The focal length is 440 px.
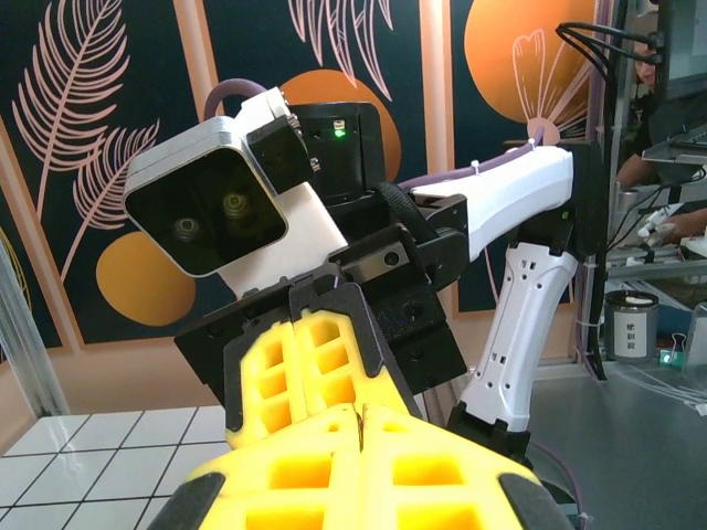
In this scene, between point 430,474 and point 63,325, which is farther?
point 63,325

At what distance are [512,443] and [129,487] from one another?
530 millimetres

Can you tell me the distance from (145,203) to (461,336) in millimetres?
724

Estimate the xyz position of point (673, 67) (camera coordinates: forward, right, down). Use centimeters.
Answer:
(47.2, 35.1, -21.8)

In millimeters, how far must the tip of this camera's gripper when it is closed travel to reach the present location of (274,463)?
27

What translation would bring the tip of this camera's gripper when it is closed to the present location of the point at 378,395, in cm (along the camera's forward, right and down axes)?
(2.1, 0.6, -0.1)

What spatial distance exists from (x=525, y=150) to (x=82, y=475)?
74.8 centimetres

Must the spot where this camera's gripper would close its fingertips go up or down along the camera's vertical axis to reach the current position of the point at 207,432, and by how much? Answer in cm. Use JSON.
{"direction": "down", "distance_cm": 23.7}

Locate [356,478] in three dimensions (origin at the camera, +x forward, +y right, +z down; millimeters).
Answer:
(63, 1, 31)

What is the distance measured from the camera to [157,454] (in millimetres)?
676

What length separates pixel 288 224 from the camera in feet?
0.556

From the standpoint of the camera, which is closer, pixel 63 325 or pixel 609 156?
pixel 609 156

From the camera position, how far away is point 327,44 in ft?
2.083

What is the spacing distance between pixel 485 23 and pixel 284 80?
0.991 ft

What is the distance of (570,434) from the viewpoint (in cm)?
62.6

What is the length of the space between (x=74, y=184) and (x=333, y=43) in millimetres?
479

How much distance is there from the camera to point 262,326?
154 mm

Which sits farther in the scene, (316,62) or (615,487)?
(316,62)

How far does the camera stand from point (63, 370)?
83.9cm

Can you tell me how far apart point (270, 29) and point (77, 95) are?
1.043ft

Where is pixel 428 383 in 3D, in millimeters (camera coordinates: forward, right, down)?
(186, 33, 49)

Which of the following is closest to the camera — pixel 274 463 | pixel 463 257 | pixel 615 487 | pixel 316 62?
pixel 274 463

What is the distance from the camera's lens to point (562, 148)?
0.413 meters

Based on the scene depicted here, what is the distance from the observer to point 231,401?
0.428 ft

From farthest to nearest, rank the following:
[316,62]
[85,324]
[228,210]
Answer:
[85,324] > [316,62] > [228,210]

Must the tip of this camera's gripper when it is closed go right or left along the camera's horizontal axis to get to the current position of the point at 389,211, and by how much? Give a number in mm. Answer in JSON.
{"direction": "right", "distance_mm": 21}

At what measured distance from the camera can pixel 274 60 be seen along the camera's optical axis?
64.4cm
